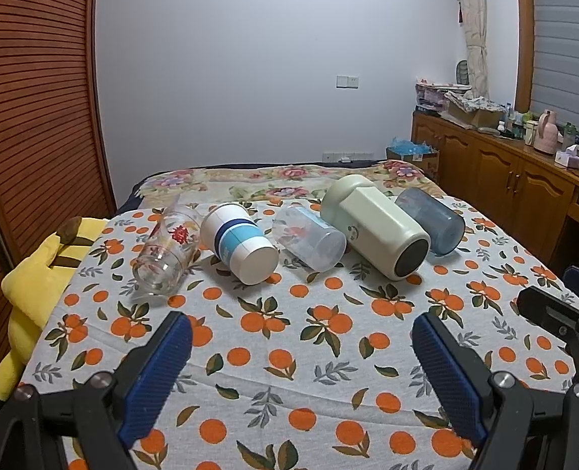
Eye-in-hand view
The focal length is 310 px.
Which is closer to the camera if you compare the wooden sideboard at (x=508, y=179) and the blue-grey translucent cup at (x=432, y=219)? the blue-grey translucent cup
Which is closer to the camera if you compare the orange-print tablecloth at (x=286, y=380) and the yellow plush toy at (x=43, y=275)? the orange-print tablecloth
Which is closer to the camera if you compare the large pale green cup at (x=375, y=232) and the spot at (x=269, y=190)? the large pale green cup at (x=375, y=232)
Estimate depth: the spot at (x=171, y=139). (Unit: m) 2.075 m
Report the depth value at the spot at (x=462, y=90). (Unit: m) 1.827 m
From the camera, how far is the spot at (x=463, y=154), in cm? 169.7 cm
